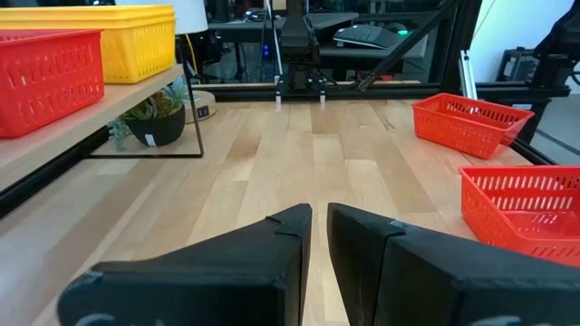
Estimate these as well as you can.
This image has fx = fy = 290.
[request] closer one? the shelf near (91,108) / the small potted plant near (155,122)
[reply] Out of the shelf near (91,108) and the small potted plant near (155,122), closest to the camera is the shelf.
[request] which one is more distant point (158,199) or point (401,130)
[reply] Out of point (158,199) and point (401,130), the one further from the camera is point (401,130).
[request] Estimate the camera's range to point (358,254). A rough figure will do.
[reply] The distance between the lens and point (358,254) is 3 inches.
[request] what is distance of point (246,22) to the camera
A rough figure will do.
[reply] From the viewpoint of this photo, point (246,22) is 45 inches away.
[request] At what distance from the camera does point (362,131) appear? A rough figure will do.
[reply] Judging by eye, point (362,131) is 23 inches from the camera.
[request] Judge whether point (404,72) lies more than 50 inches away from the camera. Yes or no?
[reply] No.
